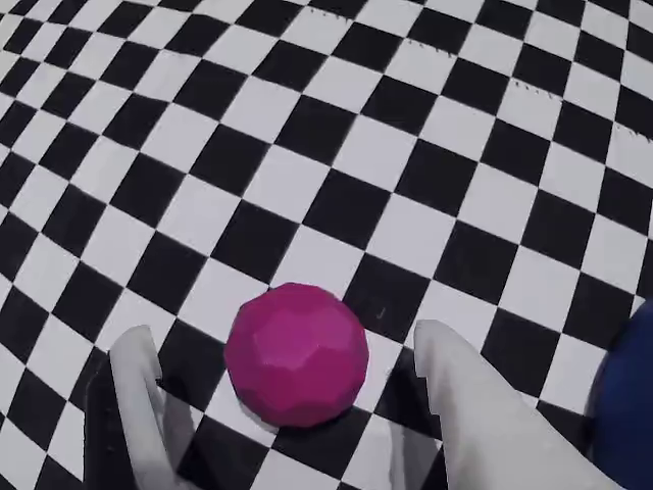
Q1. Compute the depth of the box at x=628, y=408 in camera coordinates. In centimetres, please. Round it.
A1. Depth: 11 centimetres.

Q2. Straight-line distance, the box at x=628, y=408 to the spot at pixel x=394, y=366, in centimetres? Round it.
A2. My estimate is 6 centimetres.

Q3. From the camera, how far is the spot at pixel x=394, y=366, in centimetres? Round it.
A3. The spot at pixel x=394, y=366 sits about 15 centimetres away.

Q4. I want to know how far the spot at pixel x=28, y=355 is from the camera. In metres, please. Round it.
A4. Around 0.14 metres.

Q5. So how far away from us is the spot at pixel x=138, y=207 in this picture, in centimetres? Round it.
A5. Estimated at 16 centimetres.

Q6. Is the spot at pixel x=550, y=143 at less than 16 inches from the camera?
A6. Yes

